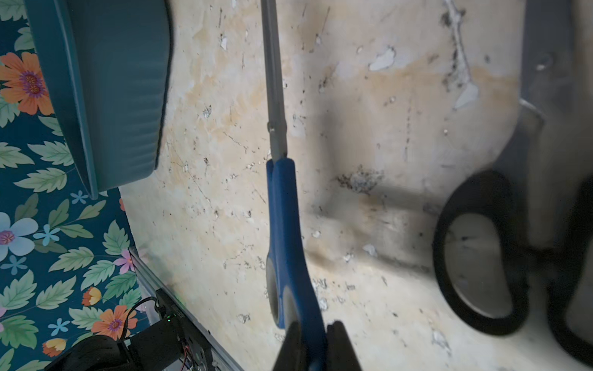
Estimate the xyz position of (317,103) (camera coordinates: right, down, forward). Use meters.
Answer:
(0.010, -0.035, 0.119)

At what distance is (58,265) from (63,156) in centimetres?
21.6

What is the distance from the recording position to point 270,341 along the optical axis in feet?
0.706

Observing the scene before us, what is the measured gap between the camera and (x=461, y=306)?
3.62 inches

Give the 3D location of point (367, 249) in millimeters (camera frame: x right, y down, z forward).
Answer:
(33, 28, 118)

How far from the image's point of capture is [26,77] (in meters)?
0.493

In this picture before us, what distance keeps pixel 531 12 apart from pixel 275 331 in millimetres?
219

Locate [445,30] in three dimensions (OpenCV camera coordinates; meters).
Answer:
(0.046, -0.044, 0.078)

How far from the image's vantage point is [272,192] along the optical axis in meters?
0.093

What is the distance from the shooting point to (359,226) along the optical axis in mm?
118

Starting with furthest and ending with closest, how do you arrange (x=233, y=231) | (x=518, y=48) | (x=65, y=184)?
(x=65, y=184)
(x=233, y=231)
(x=518, y=48)

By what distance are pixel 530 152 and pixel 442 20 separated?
4.5cm

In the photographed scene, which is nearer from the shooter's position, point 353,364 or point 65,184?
point 353,364

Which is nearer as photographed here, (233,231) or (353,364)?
(353,364)

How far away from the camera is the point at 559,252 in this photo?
0.069 m

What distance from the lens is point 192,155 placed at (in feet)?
0.763

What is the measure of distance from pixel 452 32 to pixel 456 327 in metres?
0.097

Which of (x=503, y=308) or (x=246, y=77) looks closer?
(x=503, y=308)

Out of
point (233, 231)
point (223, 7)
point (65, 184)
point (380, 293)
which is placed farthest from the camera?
point (65, 184)

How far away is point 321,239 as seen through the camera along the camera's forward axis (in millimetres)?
138

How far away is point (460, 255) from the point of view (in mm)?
88

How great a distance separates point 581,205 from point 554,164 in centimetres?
1.2

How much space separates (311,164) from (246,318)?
0.573 feet
